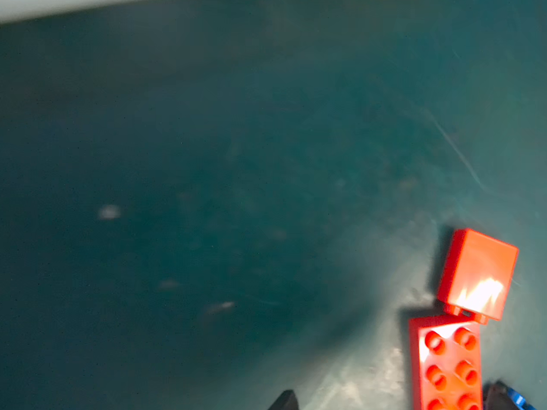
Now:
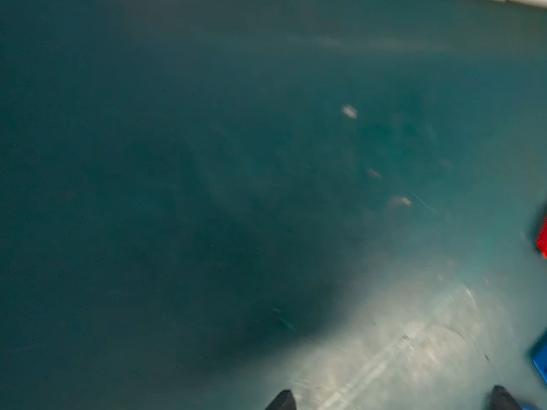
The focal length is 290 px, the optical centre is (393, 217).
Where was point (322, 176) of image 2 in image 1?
[91, 313]
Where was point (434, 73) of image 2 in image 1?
[231, 114]
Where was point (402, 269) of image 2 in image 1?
[242, 394]
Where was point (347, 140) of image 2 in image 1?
[116, 253]
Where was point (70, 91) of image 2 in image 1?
out of view
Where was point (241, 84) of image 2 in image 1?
out of view
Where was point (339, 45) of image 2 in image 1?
[69, 123]
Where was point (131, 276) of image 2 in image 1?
out of view
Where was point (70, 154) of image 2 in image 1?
out of view
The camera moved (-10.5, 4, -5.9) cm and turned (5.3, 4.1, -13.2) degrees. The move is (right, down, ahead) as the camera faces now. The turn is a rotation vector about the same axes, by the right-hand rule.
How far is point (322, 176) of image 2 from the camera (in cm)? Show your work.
Match in image 1: (91, 313)
Lens distortion: small, but non-square pixels can throw off triangulation
Estimated depth: about 17.2 cm
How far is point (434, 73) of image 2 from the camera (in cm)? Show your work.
Match in image 1: (231, 114)
Lens distortion: small, but non-square pixels can throw off triangulation
Estimated depth: about 19.8 cm
